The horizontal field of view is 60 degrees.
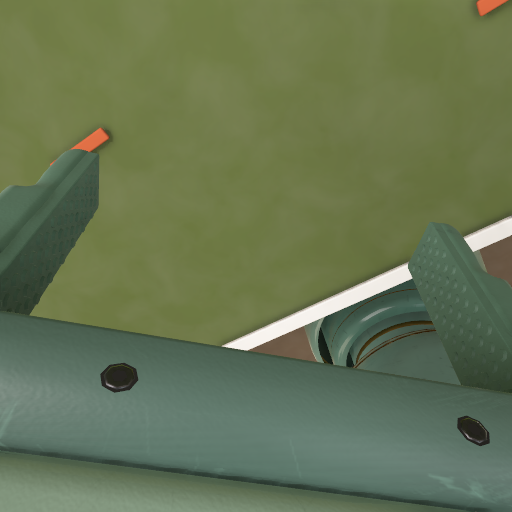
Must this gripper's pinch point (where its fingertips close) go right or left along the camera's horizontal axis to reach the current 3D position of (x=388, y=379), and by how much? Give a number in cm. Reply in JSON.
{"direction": "right", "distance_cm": 1.7}

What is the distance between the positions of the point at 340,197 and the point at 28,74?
0.252 m

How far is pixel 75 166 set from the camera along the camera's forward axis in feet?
0.426

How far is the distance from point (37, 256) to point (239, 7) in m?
0.252

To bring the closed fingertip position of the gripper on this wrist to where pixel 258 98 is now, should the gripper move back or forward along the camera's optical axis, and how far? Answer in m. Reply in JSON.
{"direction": "forward", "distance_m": 0.173}

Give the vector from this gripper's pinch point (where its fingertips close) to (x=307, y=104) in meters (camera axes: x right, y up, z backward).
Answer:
(0.035, 0.097, -0.175)

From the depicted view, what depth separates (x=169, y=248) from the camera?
1.322 ft

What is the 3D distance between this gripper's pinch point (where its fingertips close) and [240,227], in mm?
237

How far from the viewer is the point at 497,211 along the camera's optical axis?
0.374 meters

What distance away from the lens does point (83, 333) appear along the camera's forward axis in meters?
0.063

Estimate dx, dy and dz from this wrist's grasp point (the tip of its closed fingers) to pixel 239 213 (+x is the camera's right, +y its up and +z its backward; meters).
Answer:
(-0.017, 0.022, -0.228)

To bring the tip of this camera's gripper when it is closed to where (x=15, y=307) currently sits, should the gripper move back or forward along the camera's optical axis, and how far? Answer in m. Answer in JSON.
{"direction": "back", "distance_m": 0.055}

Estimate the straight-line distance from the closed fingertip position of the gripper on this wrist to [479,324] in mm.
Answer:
73

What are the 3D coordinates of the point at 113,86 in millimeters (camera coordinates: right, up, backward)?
(-103, 123, -322)

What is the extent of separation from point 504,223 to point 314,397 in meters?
0.373

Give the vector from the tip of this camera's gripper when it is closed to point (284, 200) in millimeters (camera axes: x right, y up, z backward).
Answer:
(21, 32, -220)

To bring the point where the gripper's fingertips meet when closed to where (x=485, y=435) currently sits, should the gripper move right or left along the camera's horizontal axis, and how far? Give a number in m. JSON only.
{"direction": "right", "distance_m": 0.030}

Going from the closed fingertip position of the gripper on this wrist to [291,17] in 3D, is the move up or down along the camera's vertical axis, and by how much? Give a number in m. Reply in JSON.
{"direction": "up", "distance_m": 0.143}

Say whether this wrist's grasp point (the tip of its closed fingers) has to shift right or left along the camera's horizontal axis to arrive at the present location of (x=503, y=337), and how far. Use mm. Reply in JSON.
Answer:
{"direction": "right", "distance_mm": 56}

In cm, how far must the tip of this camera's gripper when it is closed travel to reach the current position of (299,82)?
20.1
